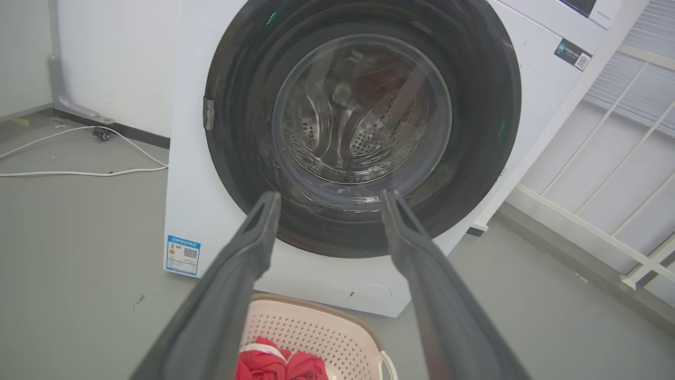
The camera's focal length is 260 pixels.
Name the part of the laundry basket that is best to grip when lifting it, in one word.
Handle
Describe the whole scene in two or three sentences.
A white front-loading washing machine with a dark round door stands on a grey floor, seen between two grey gripper fingers. In front of it is a cream basket holding red fabric. A white cable lies on the floor to the left, and white railings run along the right side.
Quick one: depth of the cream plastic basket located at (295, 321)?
0.523 metres.
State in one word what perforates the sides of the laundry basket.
Holes
